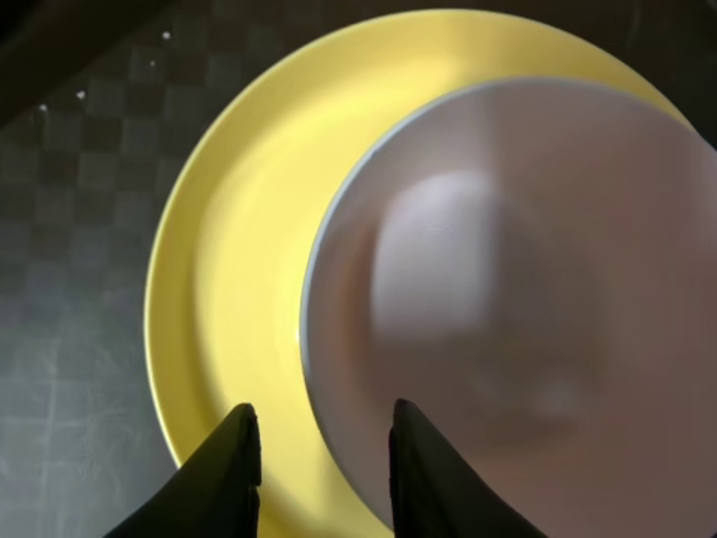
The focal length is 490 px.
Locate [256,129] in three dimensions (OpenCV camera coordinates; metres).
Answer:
(-0.031, -0.042, 0.142)

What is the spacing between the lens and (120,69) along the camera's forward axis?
15.2 cm

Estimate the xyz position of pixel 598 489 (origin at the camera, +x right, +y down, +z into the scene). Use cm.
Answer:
(5.5, 5.1, 11.7)

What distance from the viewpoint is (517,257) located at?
0.132 m

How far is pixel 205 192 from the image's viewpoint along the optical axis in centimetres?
14.0

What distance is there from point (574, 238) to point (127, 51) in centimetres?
14.8

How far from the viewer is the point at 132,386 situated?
0.146 metres

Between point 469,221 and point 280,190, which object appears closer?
point 469,221

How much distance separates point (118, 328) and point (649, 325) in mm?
148

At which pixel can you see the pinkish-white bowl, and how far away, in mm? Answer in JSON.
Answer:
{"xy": [544, 284], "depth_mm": 132}

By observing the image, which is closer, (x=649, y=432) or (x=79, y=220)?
(x=649, y=432)

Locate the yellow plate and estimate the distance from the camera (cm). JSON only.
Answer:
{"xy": [229, 256], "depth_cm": 14.9}

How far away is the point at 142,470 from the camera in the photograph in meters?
0.146

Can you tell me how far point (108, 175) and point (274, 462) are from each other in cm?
10.6

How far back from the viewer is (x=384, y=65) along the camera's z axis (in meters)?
0.150

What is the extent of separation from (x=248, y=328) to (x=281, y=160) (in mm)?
54

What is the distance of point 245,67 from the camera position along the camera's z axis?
0.159 meters

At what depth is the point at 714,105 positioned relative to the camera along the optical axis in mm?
185
